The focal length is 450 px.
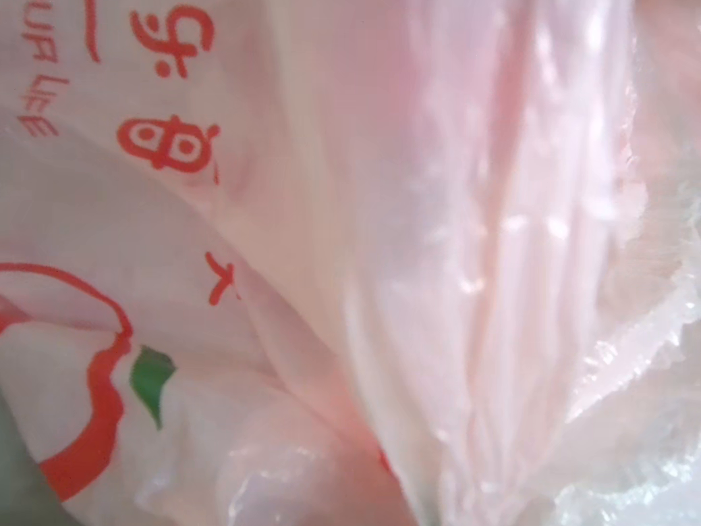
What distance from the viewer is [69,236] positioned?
0.13 m

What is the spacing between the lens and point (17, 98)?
13.5 cm

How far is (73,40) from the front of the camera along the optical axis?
0.457 ft

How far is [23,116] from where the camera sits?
0.440 feet

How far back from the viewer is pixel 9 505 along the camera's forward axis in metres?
0.12

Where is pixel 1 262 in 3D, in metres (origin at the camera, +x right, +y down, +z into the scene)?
(-0.078, 0.000, 0.128)

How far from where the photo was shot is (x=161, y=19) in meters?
0.14

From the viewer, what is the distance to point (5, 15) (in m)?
0.14

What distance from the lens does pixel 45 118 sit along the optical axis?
0.13 m

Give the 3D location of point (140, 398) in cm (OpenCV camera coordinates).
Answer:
(-4.6, 3.0, 11.9)

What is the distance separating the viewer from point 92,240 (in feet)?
0.43
